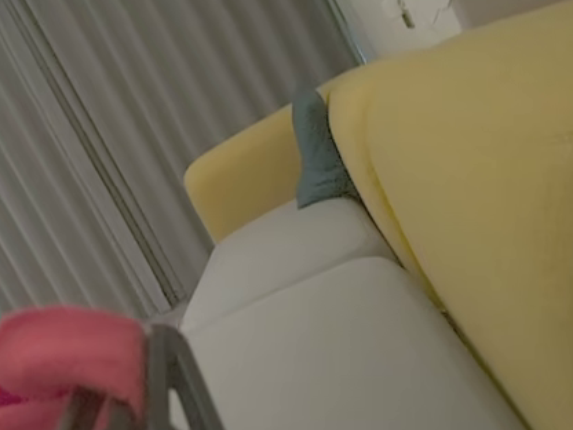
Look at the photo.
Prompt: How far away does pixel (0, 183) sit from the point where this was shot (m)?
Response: That's 3.697 meters.

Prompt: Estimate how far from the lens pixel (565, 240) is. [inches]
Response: 17.3 inches from the camera.

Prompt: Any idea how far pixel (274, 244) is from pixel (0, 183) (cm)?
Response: 229.5 centimeters or so.

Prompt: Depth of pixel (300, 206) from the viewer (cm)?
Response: The camera is 238.9 centimeters from pixel (300, 206).

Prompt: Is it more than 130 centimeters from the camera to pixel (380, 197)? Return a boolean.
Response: True

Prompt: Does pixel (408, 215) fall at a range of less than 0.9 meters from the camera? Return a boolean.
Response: False

